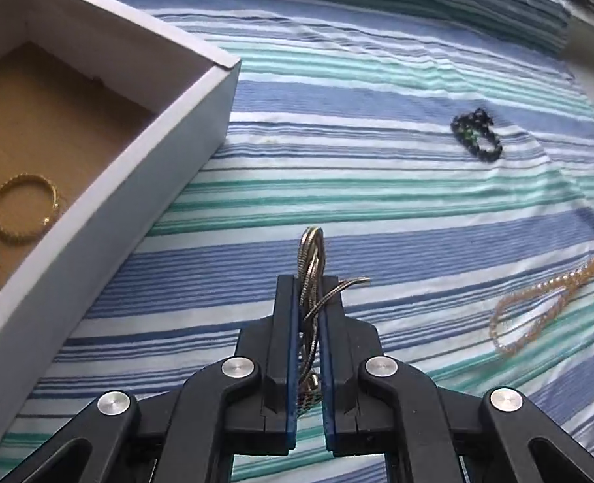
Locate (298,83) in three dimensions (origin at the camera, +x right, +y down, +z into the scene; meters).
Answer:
(0.002, -0.188, 0.455)

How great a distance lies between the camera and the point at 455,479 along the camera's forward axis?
0.177 ft

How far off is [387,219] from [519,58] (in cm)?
57.0

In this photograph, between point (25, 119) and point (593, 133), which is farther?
point (593, 133)

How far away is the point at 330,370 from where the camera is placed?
0.083m

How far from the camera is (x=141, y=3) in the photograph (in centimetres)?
45.7

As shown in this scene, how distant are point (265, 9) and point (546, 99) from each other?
54.1 centimetres

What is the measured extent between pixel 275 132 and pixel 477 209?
24.8 cm

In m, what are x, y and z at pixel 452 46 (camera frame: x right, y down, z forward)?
(0.272, -0.330, 0.602)

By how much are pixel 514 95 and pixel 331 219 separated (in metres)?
0.461

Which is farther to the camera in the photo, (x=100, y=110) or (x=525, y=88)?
(x=525, y=88)

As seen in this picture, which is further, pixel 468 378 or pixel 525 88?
pixel 525 88

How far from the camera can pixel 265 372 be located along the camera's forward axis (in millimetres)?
83

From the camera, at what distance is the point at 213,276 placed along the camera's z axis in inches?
12.73

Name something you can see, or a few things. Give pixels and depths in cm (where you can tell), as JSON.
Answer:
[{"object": "black bead bracelet", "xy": [476, 134]}, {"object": "white box", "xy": [177, 138], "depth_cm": 27.6}, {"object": "silver chain necklace", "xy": [312, 257]}, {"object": "gold bangle", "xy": [23, 210]}]

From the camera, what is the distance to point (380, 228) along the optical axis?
0.389 meters

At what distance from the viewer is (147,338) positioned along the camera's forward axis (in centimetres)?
28.5

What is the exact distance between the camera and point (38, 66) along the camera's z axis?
363mm
